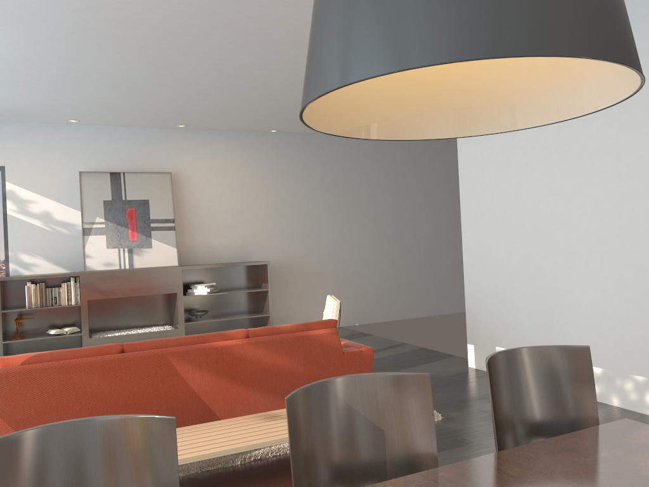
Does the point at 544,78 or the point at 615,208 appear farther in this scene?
the point at 615,208

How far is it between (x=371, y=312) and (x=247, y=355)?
20.0ft

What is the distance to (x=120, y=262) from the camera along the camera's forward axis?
7.46 meters

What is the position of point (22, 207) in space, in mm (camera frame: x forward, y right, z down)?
(7307, -3926, -410)

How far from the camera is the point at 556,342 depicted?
4898 millimetres

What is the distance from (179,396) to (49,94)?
4294mm

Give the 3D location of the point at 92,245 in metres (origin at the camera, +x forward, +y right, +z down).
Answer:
(7.36, -3.04, 0.09)

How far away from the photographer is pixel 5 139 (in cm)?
725

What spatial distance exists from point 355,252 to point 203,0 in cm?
587

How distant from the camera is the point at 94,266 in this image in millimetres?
7319

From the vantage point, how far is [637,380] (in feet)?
13.8

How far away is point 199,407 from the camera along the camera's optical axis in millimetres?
3456

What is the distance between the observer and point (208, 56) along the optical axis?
515 cm

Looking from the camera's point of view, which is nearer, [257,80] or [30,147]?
[257,80]

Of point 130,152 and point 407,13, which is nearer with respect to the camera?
point 407,13

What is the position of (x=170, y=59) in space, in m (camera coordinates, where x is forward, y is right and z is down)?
(5.19, -1.42, -1.65)

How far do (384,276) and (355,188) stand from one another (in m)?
1.59

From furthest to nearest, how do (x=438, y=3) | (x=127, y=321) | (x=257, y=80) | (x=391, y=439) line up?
(x=127, y=321), (x=257, y=80), (x=391, y=439), (x=438, y=3)

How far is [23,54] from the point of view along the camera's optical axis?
4881 mm

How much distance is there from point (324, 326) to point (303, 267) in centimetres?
515

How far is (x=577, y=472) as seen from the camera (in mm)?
1556

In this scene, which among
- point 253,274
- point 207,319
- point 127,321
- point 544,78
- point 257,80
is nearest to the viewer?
point 544,78

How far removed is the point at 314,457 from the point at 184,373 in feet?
6.40
